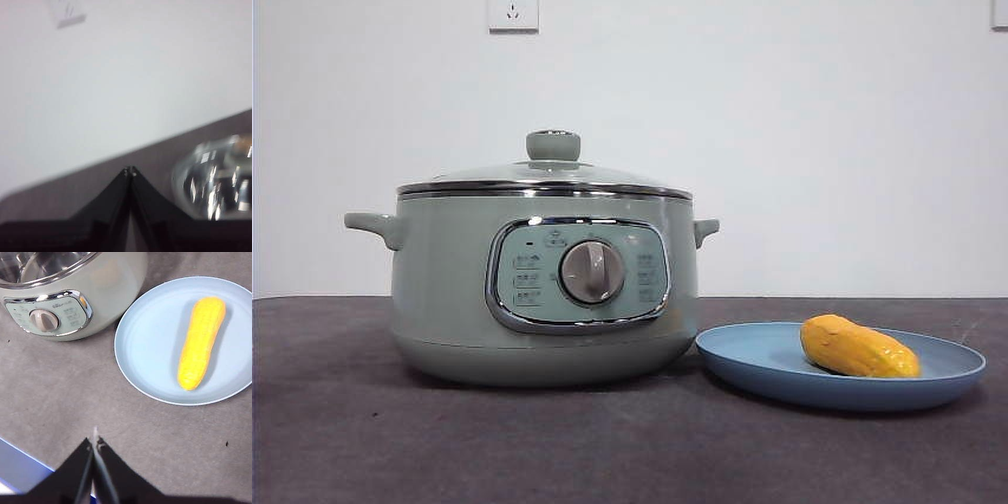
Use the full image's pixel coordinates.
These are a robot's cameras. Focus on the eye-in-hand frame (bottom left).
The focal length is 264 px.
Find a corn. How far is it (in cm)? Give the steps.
Location: (202, 341)
Edges: (183, 388), (213, 296)
Size in the image = √((213 − 183)² + (388 − 296)²) = 97 px
True size ≈ 13.1 cm
Depth = focal length × true size / size in the image = 264 × 13.1 / 97 = 35.7 cm
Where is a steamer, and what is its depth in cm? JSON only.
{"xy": [95, 294], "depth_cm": 34.8}
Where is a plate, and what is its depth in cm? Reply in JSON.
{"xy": [148, 340], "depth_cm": 39.6}
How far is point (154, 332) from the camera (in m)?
0.398
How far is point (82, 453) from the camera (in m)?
0.108
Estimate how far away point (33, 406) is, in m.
0.416
